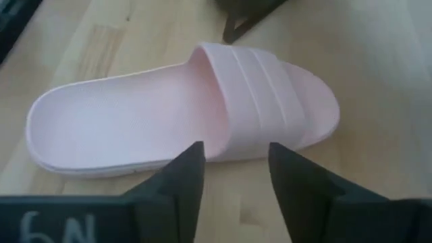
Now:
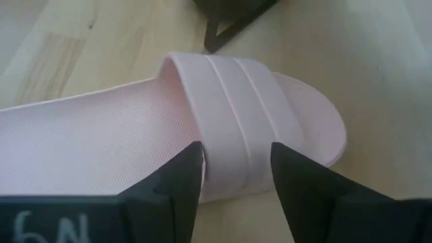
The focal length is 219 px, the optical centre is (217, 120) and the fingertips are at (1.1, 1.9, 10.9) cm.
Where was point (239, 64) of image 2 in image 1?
[254, 54]
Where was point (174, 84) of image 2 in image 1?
[201, 69]
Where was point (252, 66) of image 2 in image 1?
[265, 55]
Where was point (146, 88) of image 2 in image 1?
[178, 71]
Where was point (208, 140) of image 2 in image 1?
[232, 117]
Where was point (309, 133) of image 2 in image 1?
[310, 112]
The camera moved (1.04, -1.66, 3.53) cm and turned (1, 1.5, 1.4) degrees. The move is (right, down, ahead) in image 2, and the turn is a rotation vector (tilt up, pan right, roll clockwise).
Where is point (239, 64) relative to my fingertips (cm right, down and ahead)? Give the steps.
In image 1: (254, 54)
Lens distortion: small
Corrected for the turn = (254, 54) rotated by (-1, -1.5, -1.4) degrees = (246, 58)
Shift in x = 246 - 239 = 7 px, too small to triangulate
Estimated depth ≈ 13.8 cm
Right of the camera = (x - centre x) × depth / focal length = (239 - 217) × 13.8 / 219 = 1.4 cm
Down from the camera = (y - centre y) × depth / focal length = (64 - 120) × 13.8 / 219 = -3.5 cm
From the fingertips = (right, down, depth) - fingertips = (1.4, -3.5, 13.8) - (1.1, 1.9, 10.9) = (0.3, -5.4, 2.9) cm
Would closing now pinch that exact spot? no
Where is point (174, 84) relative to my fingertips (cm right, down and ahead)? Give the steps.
In image 1: (201, 69)
Lens distortion: small
Corrected for the turn = (201, 69) rotated by (-1, -1.5, -1.4) degrees = (194, 73)
Shift in x = 194 - 174 = 20 px
Pixels from centre = 194 - 217 = -23 px
Depth = (focal length × move right - pixels from centre × move ahead) / shift = (219 × 1.04 - (-23) × 3.53) / 20 = (227.76 - (-81.19)) / 20 = 308.95 / 20 = 15.4 cm
Right of the camera = (x - centre x) × depth / focal length = (174 - 217) × 15.4 / 219 = -3.0 cm
Down from the camera = (y - centre y) × depth / focal length = (84 - 120) × 15.4 / 219 = -2.5 cm
From the fingertips = (right, down, depth) - fingertips = (-3.0, -2.5, 15.4) - (1.1, 1.9, 10.9) = (-4.1, -4.4, 4.5) cm
Would closing now pinch that exact spot? no
